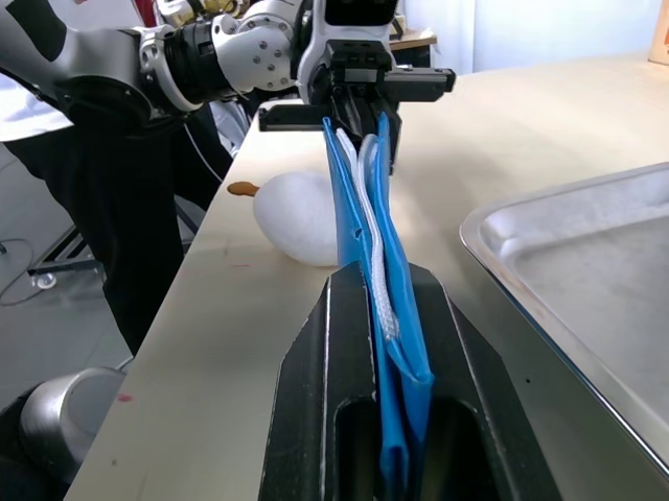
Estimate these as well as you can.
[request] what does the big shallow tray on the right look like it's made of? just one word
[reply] metal
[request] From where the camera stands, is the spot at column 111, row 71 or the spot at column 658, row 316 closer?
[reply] spot at column 658, row 316
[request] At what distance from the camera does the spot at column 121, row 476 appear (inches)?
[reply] 6.4
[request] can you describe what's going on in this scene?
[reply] a black gripper in the foreground is holding a blue item with a white cord, and another robot arm across the table seems to have hold of its other end. there's a rounded white object on the pale tabletop behind it and a shallow silver tray on the right. someone in dark trousers is in the background on the left.
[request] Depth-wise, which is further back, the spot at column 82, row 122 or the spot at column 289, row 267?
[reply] spot at column 82, row 122
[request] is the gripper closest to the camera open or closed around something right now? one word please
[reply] closed
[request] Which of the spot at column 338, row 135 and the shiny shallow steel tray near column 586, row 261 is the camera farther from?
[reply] shiny shallow steel tray near column 586, row 261
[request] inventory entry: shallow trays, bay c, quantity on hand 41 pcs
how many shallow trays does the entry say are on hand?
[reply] the entry lists 41 pcs on hand.
